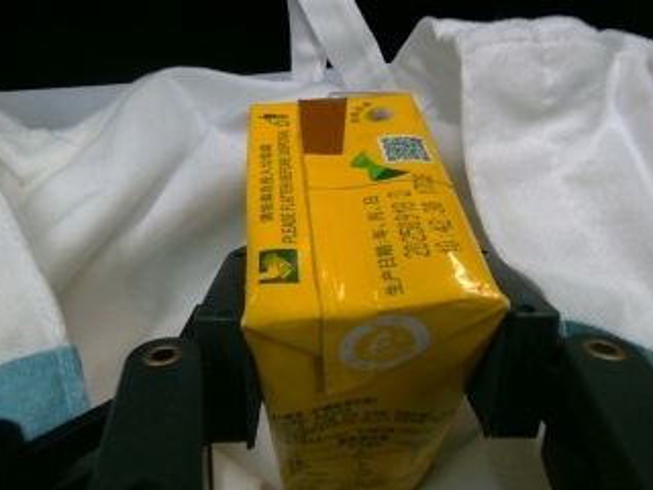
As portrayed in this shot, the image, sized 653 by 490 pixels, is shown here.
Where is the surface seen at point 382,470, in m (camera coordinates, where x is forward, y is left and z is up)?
(0.103, -0.013, -0.052)

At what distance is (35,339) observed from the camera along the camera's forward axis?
9.1 cm

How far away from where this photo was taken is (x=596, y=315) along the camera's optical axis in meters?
0.09

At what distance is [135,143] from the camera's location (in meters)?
0.16

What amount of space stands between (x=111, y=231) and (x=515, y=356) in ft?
0.41

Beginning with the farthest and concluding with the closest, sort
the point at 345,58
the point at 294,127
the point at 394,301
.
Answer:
the point at 345,58
the point at 294,127
the point at 394,301

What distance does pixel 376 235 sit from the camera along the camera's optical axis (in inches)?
2.81

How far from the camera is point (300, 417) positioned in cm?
7.9

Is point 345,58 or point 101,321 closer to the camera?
point 101,321

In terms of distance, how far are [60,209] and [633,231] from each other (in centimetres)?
15.9

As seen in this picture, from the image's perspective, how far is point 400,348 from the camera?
69 mm

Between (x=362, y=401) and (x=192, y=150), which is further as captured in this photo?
(x=192, y=150)

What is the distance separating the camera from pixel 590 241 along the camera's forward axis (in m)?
0.10

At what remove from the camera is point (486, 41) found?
0.12 metres

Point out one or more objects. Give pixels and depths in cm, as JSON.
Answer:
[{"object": "yellow juice carton", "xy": [368, 276], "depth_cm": 6.7}]

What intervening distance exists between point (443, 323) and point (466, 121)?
0.07 meters

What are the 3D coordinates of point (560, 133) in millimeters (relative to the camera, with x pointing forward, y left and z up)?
(112, -59, 28)

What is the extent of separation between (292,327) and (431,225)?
0.093ft
